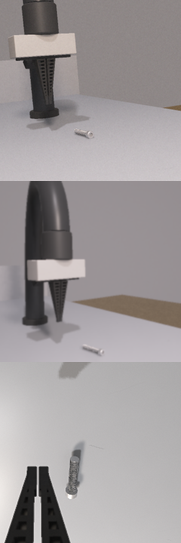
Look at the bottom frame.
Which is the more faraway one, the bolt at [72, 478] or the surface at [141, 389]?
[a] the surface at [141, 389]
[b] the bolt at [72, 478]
b
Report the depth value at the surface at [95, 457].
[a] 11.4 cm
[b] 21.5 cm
b
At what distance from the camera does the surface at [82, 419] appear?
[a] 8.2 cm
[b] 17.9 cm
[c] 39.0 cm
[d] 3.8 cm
b
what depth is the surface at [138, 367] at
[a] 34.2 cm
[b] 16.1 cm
b
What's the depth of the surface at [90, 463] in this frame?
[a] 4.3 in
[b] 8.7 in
b
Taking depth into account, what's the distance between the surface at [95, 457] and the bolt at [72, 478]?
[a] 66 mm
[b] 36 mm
b
